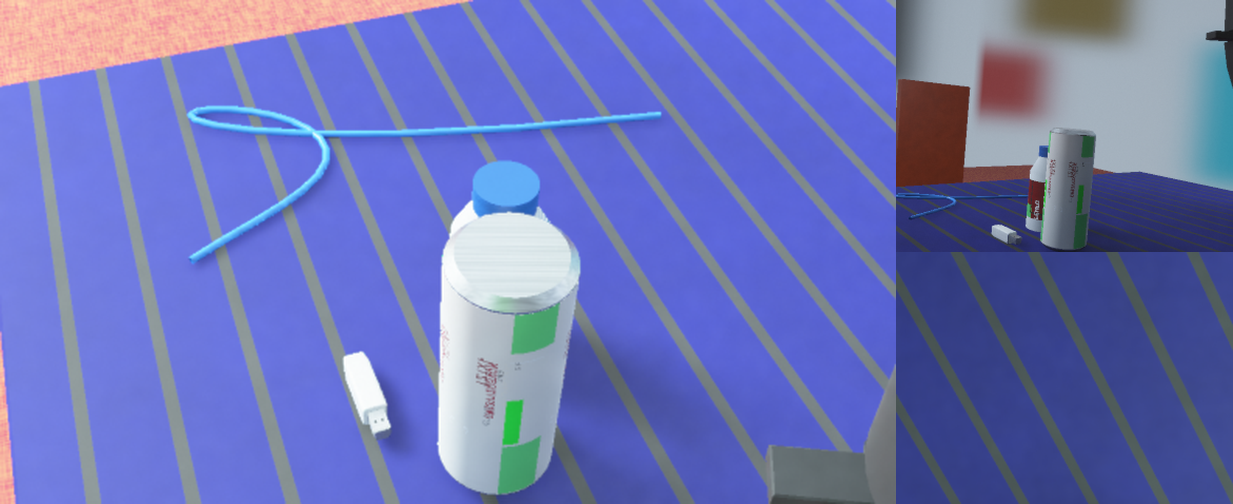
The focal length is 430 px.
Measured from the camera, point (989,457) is 29 centimeters away.
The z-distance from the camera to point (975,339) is 28 centimeters.
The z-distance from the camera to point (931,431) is 30 centimeters.
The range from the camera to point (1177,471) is 27 centimeters.
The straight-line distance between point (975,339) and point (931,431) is 7 centimeters.
